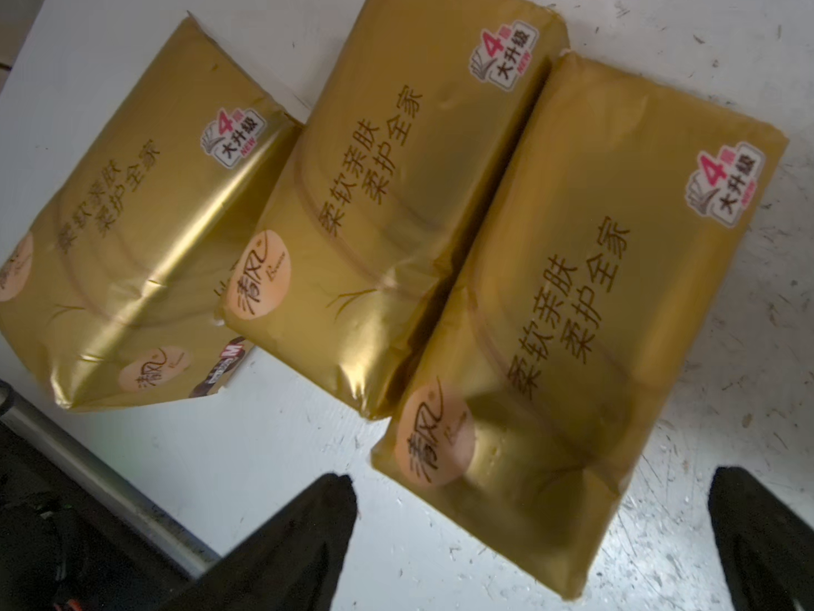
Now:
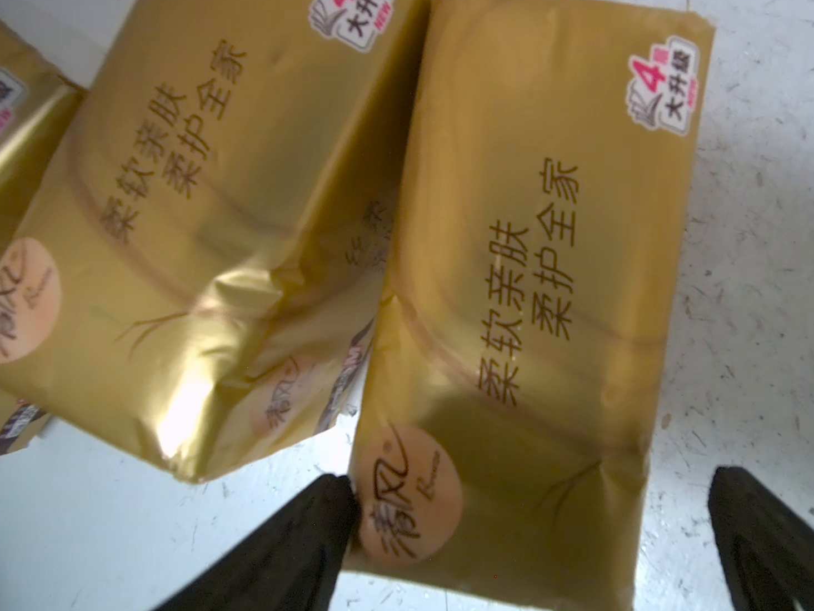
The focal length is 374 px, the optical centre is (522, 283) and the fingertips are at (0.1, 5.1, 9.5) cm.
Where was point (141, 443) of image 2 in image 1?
[337, 385]
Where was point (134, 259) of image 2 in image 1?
[341, 248]
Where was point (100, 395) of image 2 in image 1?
[313, 346]
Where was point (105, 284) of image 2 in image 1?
[320, 266]
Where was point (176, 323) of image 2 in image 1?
[368, 297]
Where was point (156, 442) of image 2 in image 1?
[349, 384]
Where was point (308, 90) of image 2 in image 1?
[465, 122]
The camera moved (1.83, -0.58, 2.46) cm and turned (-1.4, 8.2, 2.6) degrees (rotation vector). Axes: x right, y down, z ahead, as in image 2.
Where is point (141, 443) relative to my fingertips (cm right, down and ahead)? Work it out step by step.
In image 1: (337, 385)
Lens distortion: small
Without the rotation = (337, 385) rotated by (1.4, -8.2, -2.6) degrees = (272, 394)
Shift in x = 272 − 141 = 131 px
Pixels from centre = 272 − 522 = -250 px
Depth = (focal length × move right − pixels from centre × move ahead) ÷ shift = (374 × 1.83 − (-250) × 2.46) ÷ 131 = (684.42 − (-615)) ÷ 131 = 1299.42 ÷ 131 = 9.9 cm
Right of the camera ≈ -10.2 cm
Down from the camera ≈ 4.0 cm
Offset = (right, down, depth) − fingertips = (-10.2, 4.0, 9.9) − (0.1, 5.1, 9.5) = (-10.3, -1.1, 0.4) cm
Would closing now pinch that exact spot? no
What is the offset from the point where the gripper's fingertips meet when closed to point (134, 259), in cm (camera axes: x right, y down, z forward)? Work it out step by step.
In image 1: (341, 248)
Lens distortion: small
Without the rotation = (341, 248) rotated by (1.4, -8.2, -2.6) degrees = (267, 246)
Shift in x = 267 − 134 = 133 px
Pixels from centre = 267 − 522 = -255 px
Depth = (focal length × move right − pixels from centre × move ahead) ÷ shift = (374 × 1.83 − (-255) × 2.46) ÷ 133 = (684.42 − (-627.3)) ÷ 133 = 1311.72 ÷ 133 = 9.9 cm
Right of the camera = (x − centre x) × depth ÷ focal length = (134 − 522) × 9.9 ÷ 374 = -10.3 cm
Down from the camera = (y − centre y) × depth ÷ focal length = (259 − 283) × 9.9 ÷ 374 = -0.6 cm
Offset = (right, down, depth) − fingertips = (-10.3, -0.6, 9.9) − (0.1, 5.1, 9.5) = (-10.4, -5.7, 0.4) cm
Would closing now pinch that exact spot? no
